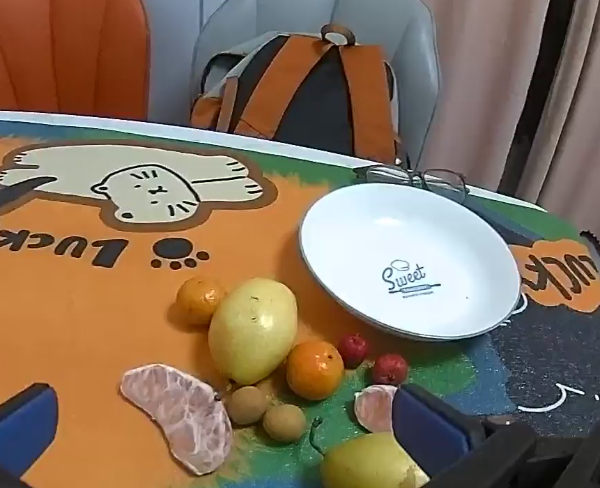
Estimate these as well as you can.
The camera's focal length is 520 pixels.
Q1. is the spot at pixel (325,192) behind the spot at pixel (347,105) depth-wise
A1. Nope

Q2. how far away is the spot at pixel (487,143) from the camera in this shot
(in centimeters) A rough figure will do. Don't use digits.
A2. One hundred seventy centimetres

Q3. closer to camera: the spot at pixel (591,237) or the spot at pixel (539,96)?
A3. The spot at pixel (539,96)

Q4. Where along the depth axis is the spot at pixel (534,185), counting from the camera? (in centimeters) A rough figure will do. Don't use digits.
A4. One hundred seventy-three centimetres

Q5. In three-dimensional space, how far apart are the spot at pixel (591,237) and the spot at pixel (487,143)? (in centimeters) A rough figure will do. Don't use digits.
A5. Seventy centimetres

